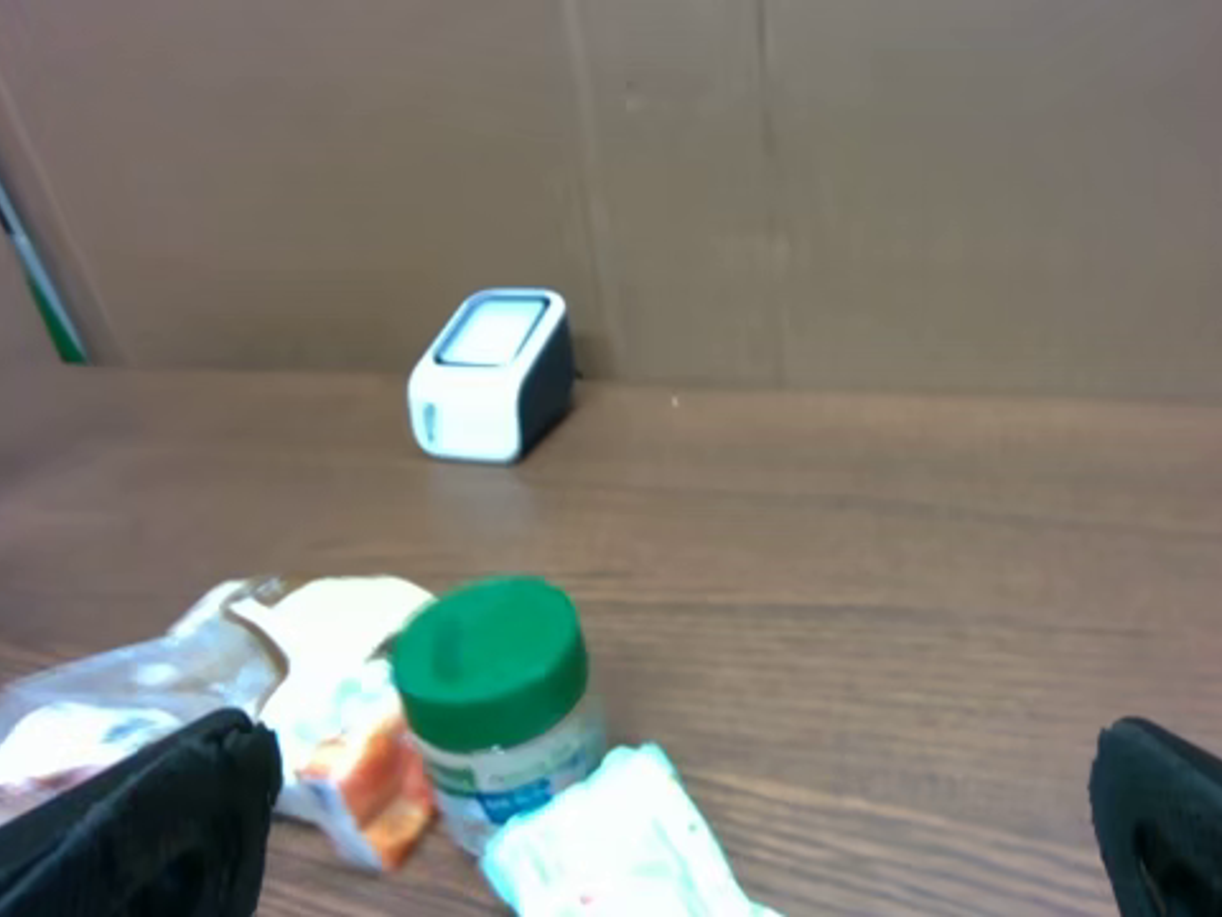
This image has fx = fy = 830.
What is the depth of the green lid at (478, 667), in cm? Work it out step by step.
True span ≈ 6.0 cm
Endpoints: (399, 690), (580, 640)
Span in pixels = √((580 − 399)² + (690 − 640)²) = 188 px
Distance from the camera = focal length × true span / span in pixels = 830 × 6.0 / 188 = 26.5 cm
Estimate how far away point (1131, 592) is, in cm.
39.9
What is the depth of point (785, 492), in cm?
51.5
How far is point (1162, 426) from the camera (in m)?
0.539
